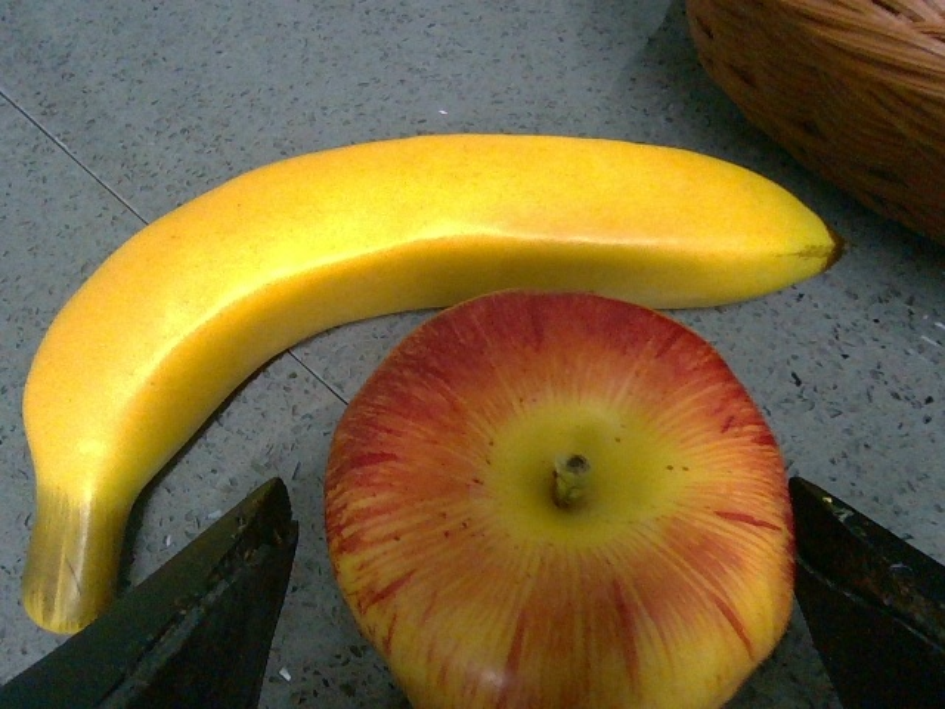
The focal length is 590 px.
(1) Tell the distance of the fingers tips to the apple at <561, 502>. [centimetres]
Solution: 2.7
